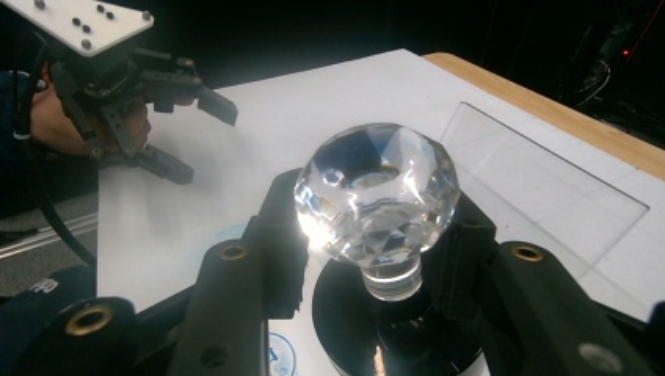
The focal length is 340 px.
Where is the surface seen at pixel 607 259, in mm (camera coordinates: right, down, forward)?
(216, 56, 264)

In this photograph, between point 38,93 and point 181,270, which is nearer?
point 181,270

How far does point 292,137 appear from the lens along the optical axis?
0.399 metres

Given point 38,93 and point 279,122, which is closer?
point 38,93

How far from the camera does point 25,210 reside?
124.6 centimetres

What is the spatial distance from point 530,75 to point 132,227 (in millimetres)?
1559

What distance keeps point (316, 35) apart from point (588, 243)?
116.3cm

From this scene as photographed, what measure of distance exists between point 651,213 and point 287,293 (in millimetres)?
369

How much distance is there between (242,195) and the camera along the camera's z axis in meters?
0.324

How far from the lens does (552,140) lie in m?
0.391

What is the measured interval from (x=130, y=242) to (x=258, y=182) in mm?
121

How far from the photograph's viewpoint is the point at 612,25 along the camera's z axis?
146.0cm

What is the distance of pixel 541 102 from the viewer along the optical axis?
0.495 meters

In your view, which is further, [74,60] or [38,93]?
[38,93]

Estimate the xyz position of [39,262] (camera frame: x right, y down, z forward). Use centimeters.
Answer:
(-93.0, 23.9, 107.8)

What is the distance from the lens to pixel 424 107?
0.451 meters

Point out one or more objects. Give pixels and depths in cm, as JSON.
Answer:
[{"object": "stamp", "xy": [377, 206], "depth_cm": 6.9}]

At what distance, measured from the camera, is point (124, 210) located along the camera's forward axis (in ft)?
1.018
